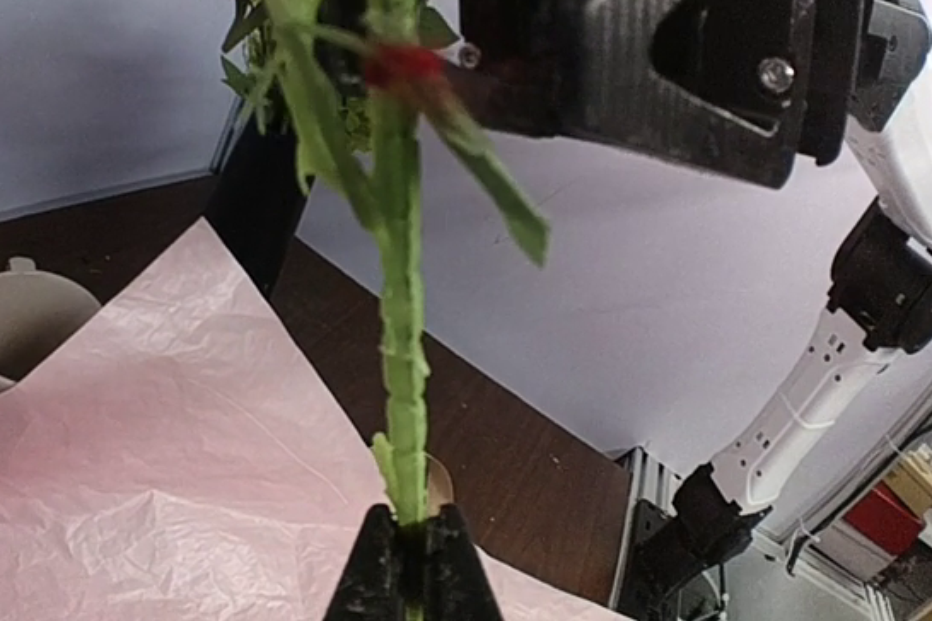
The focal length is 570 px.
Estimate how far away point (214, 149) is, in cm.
81.8
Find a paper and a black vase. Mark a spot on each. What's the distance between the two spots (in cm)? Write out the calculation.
Paper: at (174, 476), depth ≈ 32.5 cm
Black vase: at (258, 200), depth ≈ 47.3 cm
Gap in the image plane ≈ 18.5 cm
Depth gap = 47.3 - 32.5 = 14.8 cm
Total distance = sqrt(gap in the image plane^2 + depth gap^2) = sqrt(18.5^2 + 14.8^2) = 23.7 cm
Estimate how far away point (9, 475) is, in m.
0.254
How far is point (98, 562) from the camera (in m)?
0.284
